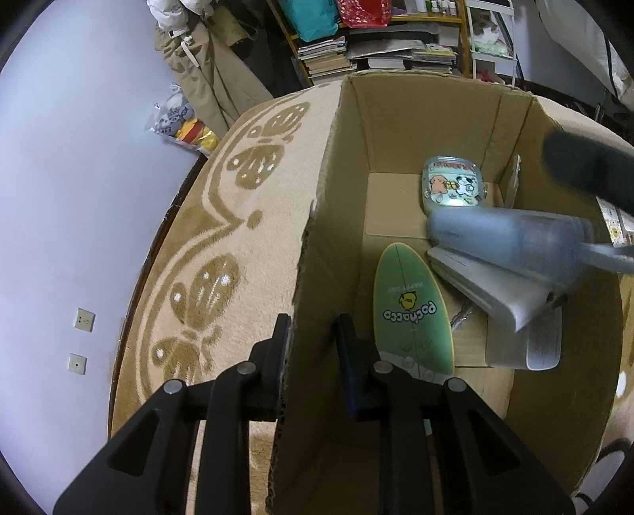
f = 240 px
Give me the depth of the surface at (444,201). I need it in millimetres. 162 millimetres
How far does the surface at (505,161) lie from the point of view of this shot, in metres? 0.152 metres
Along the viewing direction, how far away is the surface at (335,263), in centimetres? 12.3 centimetres
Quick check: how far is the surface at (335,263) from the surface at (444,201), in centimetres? 10.7 centimetres
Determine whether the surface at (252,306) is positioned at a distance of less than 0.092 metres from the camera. no
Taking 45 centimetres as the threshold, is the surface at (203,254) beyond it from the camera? no
